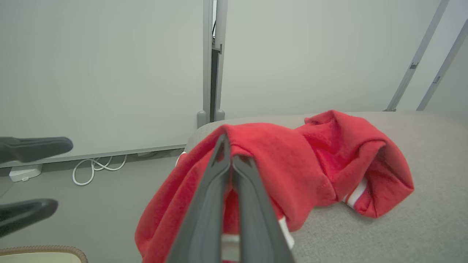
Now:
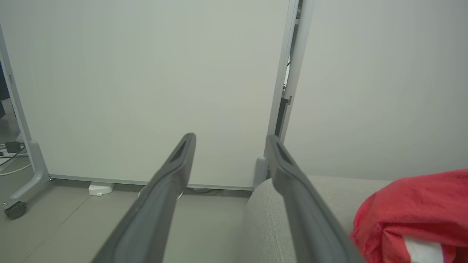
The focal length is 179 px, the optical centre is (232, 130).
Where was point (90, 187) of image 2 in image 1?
[12, 173]
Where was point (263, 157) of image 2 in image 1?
[203, 112]
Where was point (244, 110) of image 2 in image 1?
[174, 63]
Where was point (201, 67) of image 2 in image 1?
[113, 13]
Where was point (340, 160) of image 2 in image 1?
[275, 107]
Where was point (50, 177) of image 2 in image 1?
out of view
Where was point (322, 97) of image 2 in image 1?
[252, 45]
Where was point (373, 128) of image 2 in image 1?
[300, 73]
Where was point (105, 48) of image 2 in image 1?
out of view
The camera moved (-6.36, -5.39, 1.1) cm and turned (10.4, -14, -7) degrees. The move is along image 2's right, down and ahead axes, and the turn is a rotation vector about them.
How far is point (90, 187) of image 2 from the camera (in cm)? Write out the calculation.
Same point in image 1: (12, 173)
Lens distortion: too large to triangulate
Estimated depth ≈ 78.2 cm
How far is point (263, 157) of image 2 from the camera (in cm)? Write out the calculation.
Same point in image 1: (203, 112)
Lens distortion: small
With the camera's turn undone = (203, 112) rotated by (-10.4, 14, 7) degrees = (247, 144)
Parallax in x = 247 - 263 = -16 px
Pixels from centre = 247 - 232 = 15 px
Depth = (focal length * move right - pixels from centre * move ahead) / parallax = (179 * (-6.36) - 15 * 1.1) / (-16) = (-1138.44 - 16.5) / (-16) = -1154.94 / (-16) = 72.2 cm
